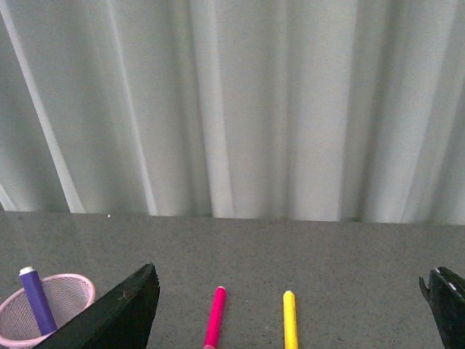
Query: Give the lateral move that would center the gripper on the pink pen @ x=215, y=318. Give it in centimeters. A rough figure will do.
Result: Estimate: 7 cm left.
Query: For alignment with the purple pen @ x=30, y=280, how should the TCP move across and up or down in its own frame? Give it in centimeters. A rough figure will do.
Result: Move the gripper 25 cm left and 17 cm down.
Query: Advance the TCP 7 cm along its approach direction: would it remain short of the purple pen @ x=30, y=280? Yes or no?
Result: Yes
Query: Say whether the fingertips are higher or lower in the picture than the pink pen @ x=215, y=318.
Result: In the picture, the fingertips appear higher than the pink pen @ x=215, y=318.
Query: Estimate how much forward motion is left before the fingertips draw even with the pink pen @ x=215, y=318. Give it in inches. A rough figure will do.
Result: The pink pen @ x=215, y=318 is 8 in ahead.
